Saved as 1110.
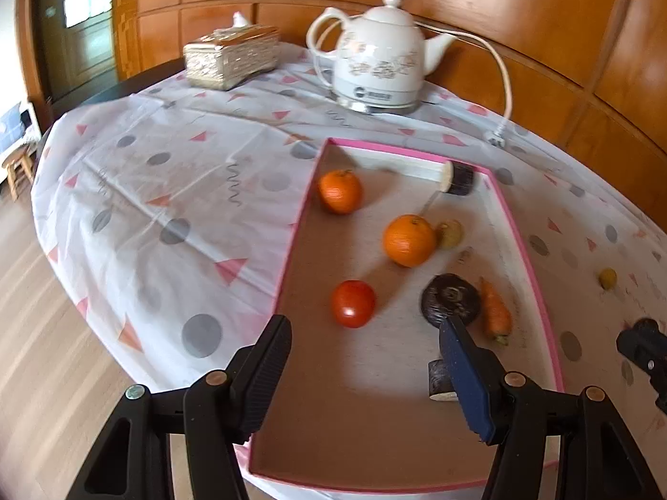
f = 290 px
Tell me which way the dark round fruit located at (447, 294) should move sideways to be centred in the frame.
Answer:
left
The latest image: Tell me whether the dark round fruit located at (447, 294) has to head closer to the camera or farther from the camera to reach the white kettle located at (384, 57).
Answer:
farther
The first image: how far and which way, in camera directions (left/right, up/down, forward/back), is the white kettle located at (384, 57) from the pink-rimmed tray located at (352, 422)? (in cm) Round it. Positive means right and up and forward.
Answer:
[4, 37, 21]
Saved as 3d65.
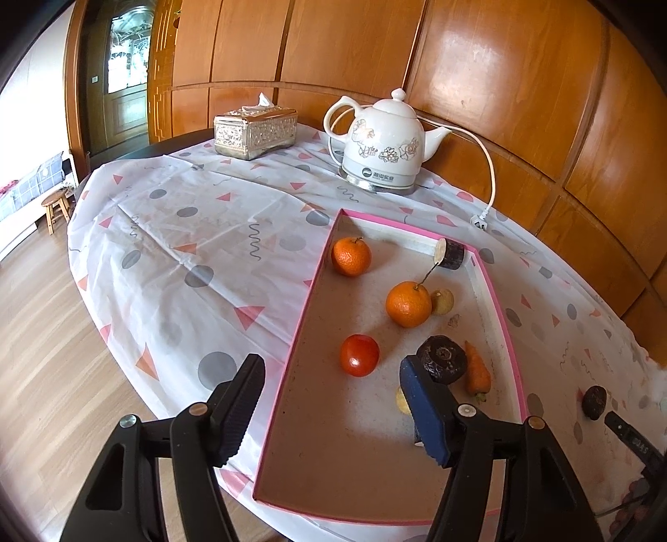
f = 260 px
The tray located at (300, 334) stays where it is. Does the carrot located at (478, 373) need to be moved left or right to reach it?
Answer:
left
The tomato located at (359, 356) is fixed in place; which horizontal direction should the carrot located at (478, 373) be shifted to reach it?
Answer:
left
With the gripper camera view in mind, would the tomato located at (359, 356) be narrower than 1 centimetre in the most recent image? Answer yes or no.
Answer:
no
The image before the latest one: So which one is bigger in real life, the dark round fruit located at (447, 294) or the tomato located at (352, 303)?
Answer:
dark round fruit
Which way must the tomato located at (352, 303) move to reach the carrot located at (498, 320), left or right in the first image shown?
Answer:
right
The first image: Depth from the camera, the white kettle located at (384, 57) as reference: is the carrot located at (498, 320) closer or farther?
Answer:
closer
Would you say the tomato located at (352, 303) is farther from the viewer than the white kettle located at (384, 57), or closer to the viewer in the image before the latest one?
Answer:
closer
